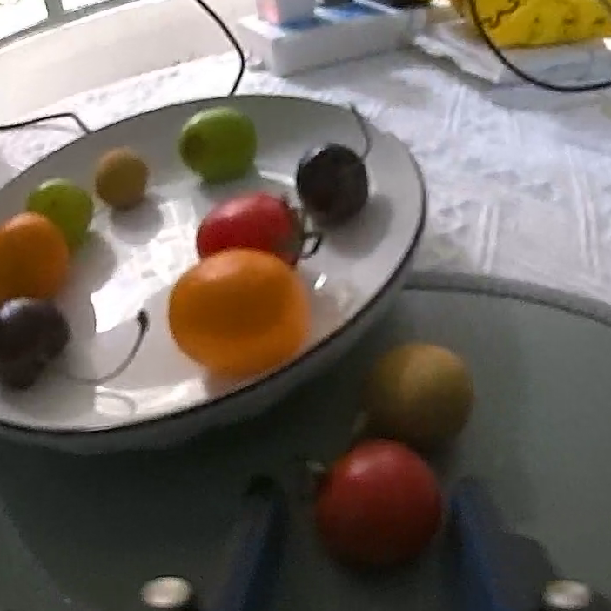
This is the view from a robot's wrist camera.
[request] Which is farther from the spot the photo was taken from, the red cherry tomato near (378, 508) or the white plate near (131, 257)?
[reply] The white plate.
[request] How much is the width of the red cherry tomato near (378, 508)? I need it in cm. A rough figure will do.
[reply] Approx. 3 cm.
